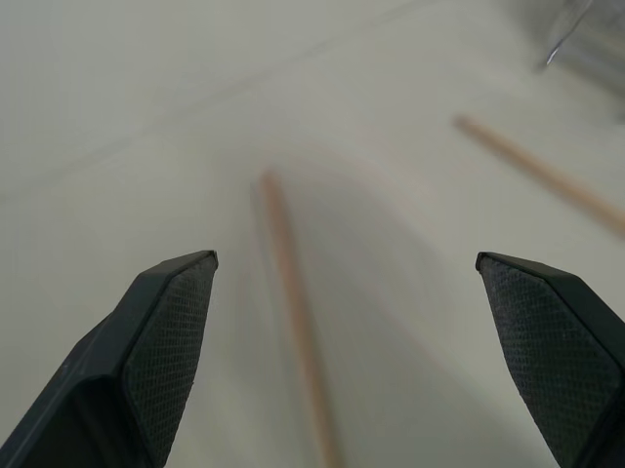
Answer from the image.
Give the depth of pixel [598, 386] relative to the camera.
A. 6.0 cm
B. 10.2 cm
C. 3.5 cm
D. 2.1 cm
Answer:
A
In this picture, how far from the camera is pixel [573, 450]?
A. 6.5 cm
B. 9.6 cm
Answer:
A
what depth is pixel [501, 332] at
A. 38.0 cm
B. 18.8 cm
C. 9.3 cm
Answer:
C
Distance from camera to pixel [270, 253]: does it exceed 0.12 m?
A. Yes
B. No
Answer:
A
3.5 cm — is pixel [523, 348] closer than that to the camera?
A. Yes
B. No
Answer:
B
